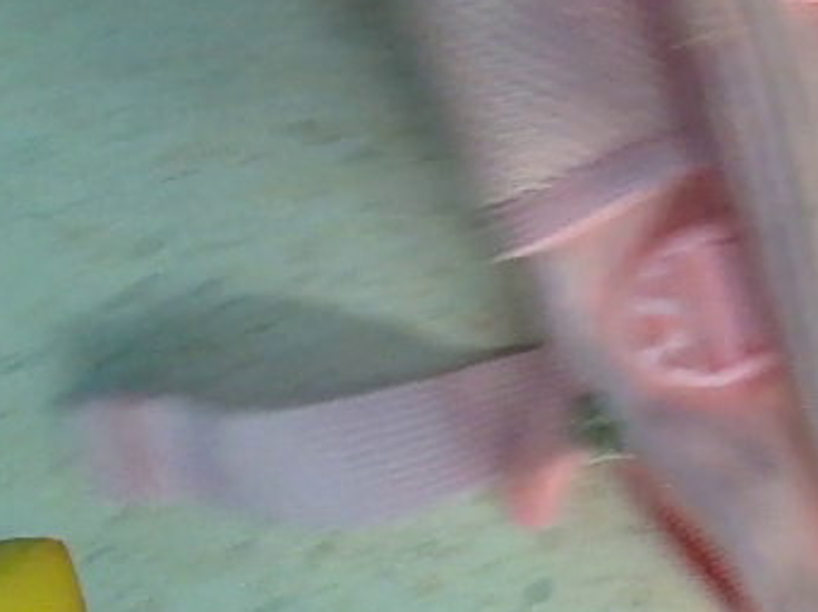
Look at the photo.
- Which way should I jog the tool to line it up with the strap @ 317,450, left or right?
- left
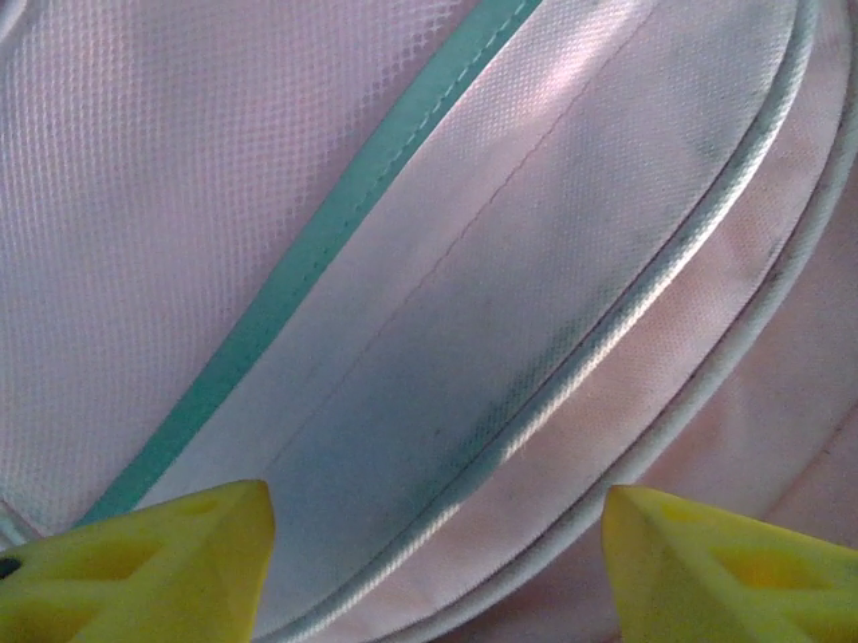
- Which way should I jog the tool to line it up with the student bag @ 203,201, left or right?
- left
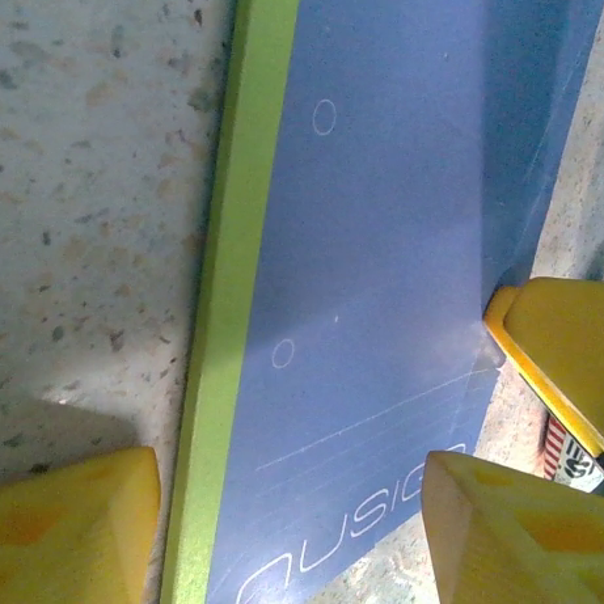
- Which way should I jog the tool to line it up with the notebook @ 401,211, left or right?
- right
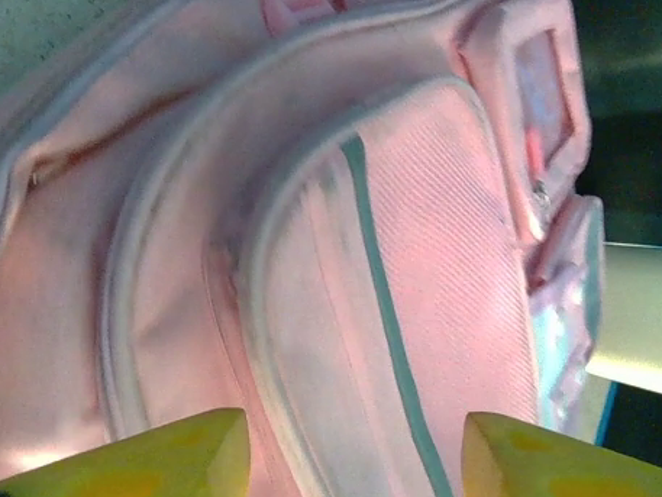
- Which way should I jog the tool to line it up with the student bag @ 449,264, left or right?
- right
